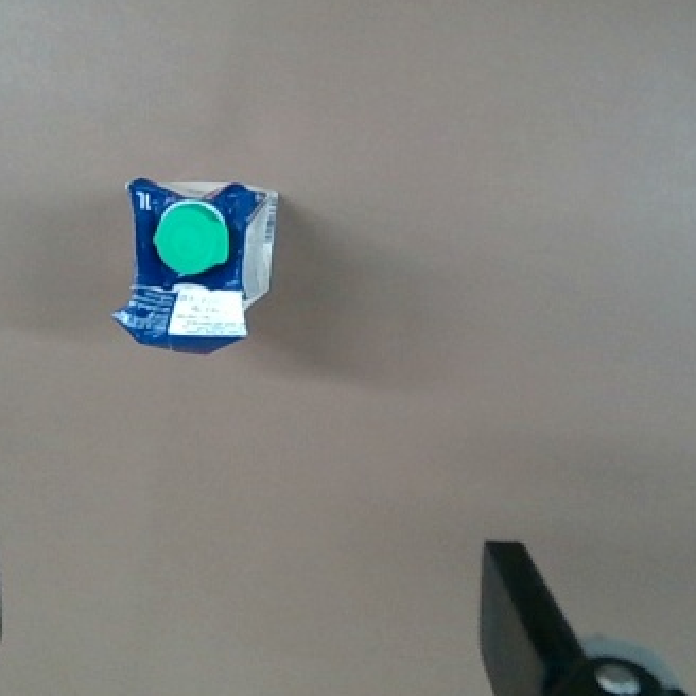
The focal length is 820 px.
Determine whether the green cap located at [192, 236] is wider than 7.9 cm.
no

